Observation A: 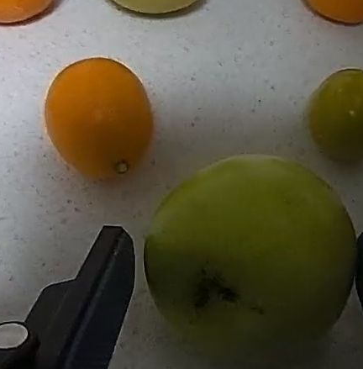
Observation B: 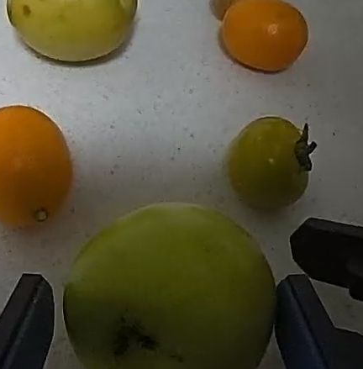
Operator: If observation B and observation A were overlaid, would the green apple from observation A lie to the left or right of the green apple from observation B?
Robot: Right.
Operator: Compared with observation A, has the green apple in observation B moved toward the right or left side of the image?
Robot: Left.
